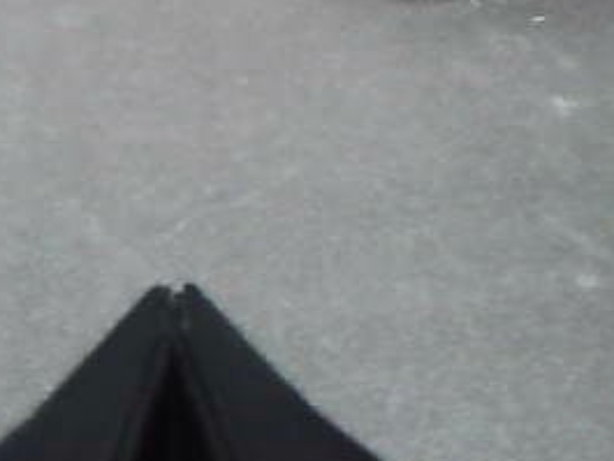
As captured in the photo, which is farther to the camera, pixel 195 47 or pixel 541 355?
pixel 195 47

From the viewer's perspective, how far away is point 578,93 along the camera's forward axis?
355 millimetres

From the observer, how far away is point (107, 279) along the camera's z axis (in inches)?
11.27

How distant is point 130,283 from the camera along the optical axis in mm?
285

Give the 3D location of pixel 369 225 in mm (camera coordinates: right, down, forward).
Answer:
(18, -2, 305)

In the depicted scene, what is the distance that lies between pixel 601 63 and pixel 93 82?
17.2 cm

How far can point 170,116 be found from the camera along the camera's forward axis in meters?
0.34

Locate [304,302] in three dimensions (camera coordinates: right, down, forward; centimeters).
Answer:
(-0.1, 1.9, 28.2)

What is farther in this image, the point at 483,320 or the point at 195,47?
the point at 195,47

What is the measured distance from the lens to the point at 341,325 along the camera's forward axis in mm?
277

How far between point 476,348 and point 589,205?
68 mm

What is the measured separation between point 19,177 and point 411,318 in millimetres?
126

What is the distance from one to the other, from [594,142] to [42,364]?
0.18m

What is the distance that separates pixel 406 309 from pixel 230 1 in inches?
6.47

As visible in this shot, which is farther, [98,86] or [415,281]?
[98,86]

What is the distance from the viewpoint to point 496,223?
0.31 meters

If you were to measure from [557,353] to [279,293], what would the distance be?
0.07 metres

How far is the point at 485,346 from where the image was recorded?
274 mm

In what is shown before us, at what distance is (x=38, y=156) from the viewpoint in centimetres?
32.4

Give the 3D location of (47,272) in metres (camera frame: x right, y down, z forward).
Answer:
(-0.071, 0.012, 0.287)

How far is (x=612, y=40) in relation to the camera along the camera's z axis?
377 millimetres
